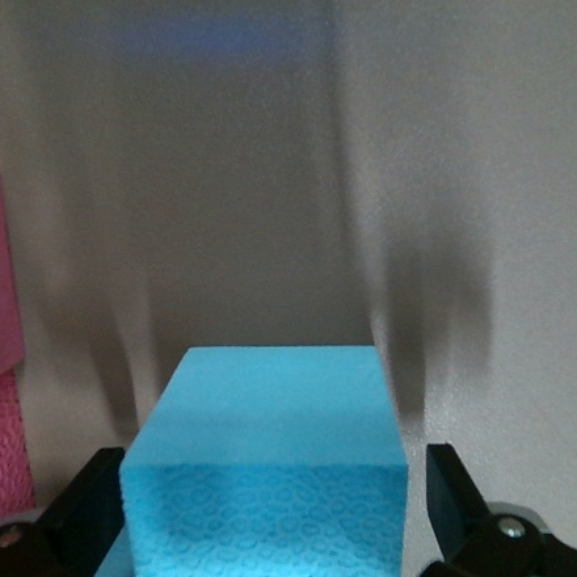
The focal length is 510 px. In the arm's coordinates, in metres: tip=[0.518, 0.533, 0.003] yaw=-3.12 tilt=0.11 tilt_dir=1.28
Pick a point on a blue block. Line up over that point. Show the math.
Blue block: at (265, 468)
Where the gripper would land: (279, 443)
Offset right in the image ≈ 0.003 m
Offset up in the image ≈ 0.030 m (as if seen from straight overhead; perspective puts the point's pixel below the landing spot)
Image right, in the arm's axes = (cos(yaw), sin(yaw)) = (cos(-3.12), sin(-3.12)) = (-1.000, -0.022)
Image up, in the arm's axes = (-sin(yaw), cos(yaw)) = (0.022, -1.000)
Move = offset right × image right + offset up × image up = 0.003 × (-1.000, -0.022) + 0.030 × (0.022, -1.000) = (-0.002, -0.030) m
New position = tip + move = (0.518, 0.533) + (-0.002, -0.030) = (0.516, 0.503) m
Length of the move = √((-0.002)² + (-0.030)²) = 0.030 m
Already lined up (within 0.02 m)? 0.030 ≥ 0.02, so no
